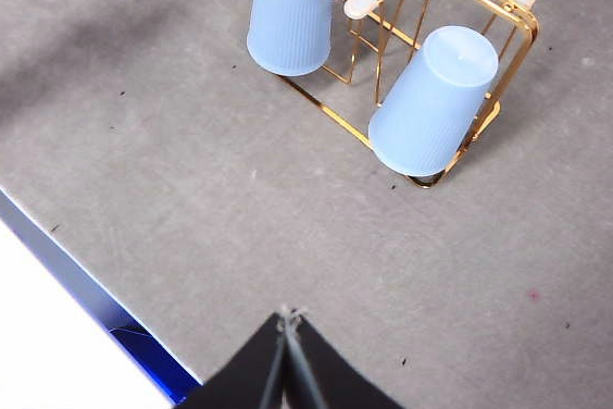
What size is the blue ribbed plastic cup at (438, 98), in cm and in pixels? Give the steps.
Actual span ≈ 12.4 cm
Edges: (392, 168), (480, 35)
Apparent span = sqrt((480 - 392)^2 + (168 - 35)^2) = 159 px
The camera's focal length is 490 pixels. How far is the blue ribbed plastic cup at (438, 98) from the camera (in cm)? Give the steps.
Depth = focal length * actual span / apparent span = 490 * 12.4 / 159 = 38.2 cm
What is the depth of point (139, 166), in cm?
48.7
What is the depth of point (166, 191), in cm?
47.8
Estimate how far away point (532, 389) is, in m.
0.415
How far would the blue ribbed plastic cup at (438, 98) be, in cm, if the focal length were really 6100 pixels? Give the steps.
Depth = focal length * actual span / apparent span = 6100 * 12.4 / 159 = 475.7 cm
